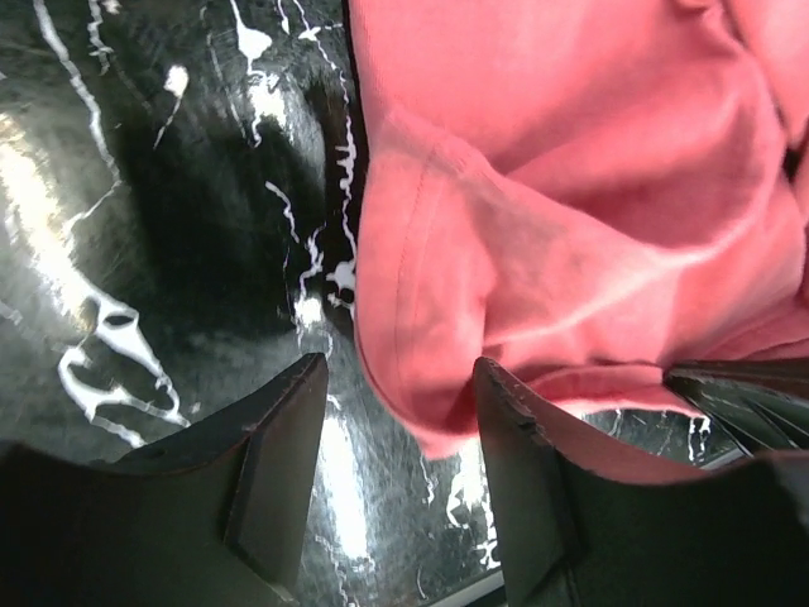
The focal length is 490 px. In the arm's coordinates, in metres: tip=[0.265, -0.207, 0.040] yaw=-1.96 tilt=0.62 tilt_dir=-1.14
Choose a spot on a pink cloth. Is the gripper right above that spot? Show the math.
Pink cloth: at (594, 278)
Going straight down, the gripper lands at: (388, 359)
Gap right in the picture ~ 0.069 m
Gap up in the picture ~ 0.022 m
Picture right, in the arm's axes = (cos(yaw), sin(yaw)) = (cos(-1.96), sin(-1.96)) = (-0.379, -0.925)
Picture up, in the arm's axes = (-sin(yaw), cos(yaw)) = (0.925, -0.379)
Move = gap right * picture right + gap up * picture up = 0.069 * (-0.379, -0.925) + 0.022 * (0.925, -0.379) = (-0.006, -0.072) m
Goal = tip + move = (0.265, -0.207) + (-0.006, -0.072) = (0.259, -0.279) m
Length of the move = sqrt((-0.006)**2 + (-0.072)**2) = 0.072 m
Lined up (within 0.02 m)? 0.072 >= 0.02, so no
